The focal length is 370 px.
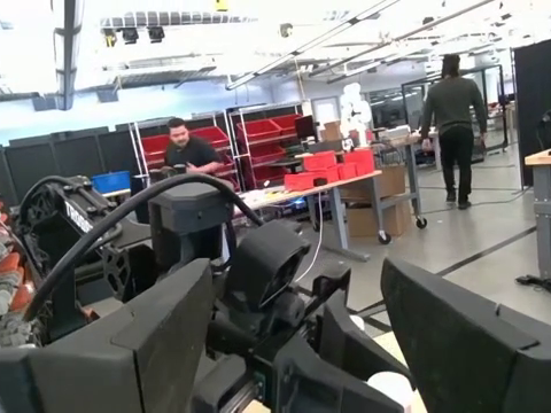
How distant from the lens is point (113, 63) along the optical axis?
14.766 ft

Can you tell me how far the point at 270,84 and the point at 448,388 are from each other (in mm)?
5814

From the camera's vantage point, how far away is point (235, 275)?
0.836 ft

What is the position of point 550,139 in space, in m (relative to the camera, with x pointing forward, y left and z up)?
(2.446, -1.765, 0.431)

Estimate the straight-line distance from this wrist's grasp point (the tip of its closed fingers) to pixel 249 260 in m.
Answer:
0.140

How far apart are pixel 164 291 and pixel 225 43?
17.319ft

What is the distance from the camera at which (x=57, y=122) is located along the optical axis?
4769 millimetres

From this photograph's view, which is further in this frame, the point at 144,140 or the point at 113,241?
the point at 144,140

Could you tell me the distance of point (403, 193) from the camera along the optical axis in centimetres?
369.6

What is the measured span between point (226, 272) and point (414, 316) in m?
0.198

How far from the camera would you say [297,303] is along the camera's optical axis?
274 millimetres

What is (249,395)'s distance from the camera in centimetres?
22.4

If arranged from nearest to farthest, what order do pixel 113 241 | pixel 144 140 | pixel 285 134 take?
pixel 113 241
pixel 144 140
pixel 285 134

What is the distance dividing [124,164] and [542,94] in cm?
430.3

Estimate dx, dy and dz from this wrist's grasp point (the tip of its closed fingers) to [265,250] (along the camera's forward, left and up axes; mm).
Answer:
(134, 13, -10)

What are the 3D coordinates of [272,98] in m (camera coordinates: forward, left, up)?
(5.575, 0.050, 1.622)

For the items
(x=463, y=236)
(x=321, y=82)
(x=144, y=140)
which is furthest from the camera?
(x=321, y=82)

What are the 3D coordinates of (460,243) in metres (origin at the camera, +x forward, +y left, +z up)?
(3.257, -1.594, -0.323)

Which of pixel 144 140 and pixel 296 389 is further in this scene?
pixel 144 140

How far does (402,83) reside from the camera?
5.578 m

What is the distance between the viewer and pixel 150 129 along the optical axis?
436.1 cm

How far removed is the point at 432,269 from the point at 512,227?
3.534 feet

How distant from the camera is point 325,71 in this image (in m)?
5.546

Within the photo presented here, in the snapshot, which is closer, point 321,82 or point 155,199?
point 155,199

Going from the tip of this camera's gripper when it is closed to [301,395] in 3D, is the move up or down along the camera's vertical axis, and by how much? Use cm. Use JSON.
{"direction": "down", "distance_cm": 10.0}

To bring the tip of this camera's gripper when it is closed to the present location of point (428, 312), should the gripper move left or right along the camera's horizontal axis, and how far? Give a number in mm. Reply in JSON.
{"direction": "right", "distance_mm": 28}

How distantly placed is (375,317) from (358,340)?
2.278 meters
